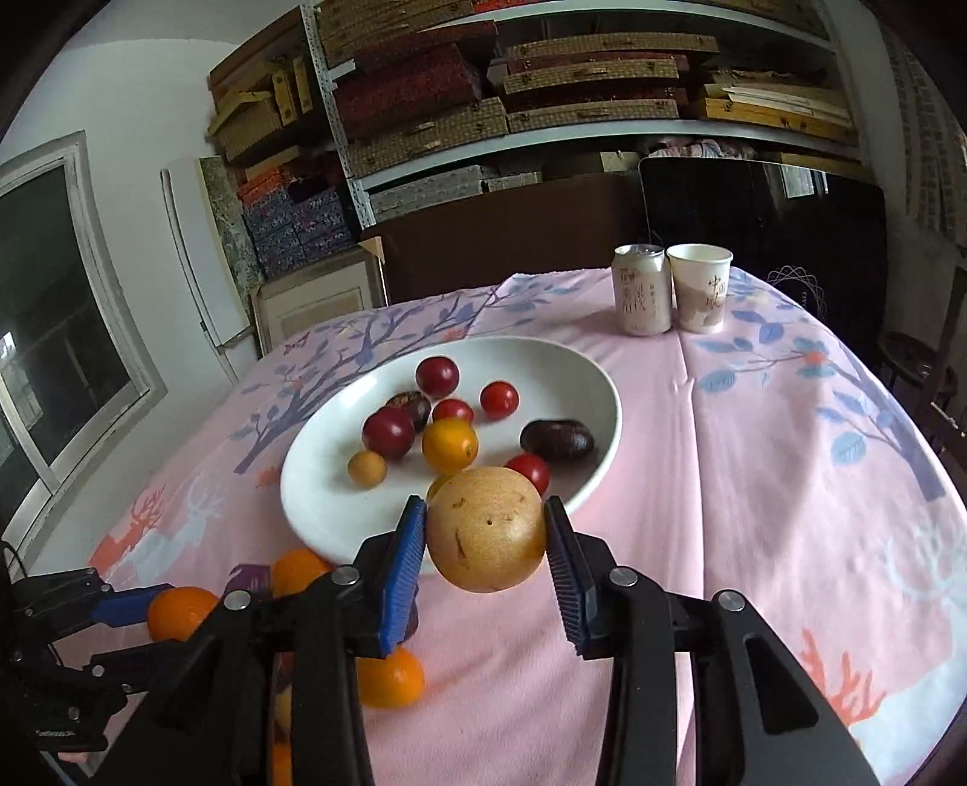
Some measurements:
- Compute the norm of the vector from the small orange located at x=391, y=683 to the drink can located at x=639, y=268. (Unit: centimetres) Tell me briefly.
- Approximately 38.0 cm.
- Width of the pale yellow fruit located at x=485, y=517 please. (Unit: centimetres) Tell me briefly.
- Best guess: 3.6 cm.
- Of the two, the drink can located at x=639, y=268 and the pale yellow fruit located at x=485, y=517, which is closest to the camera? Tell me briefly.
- The closer one is the pale yellow fruit.
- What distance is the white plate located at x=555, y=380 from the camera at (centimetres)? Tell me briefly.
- Roughly 30.7 cm from the viewpoint.
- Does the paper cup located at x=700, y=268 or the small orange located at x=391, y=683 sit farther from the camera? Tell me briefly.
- the paper cup
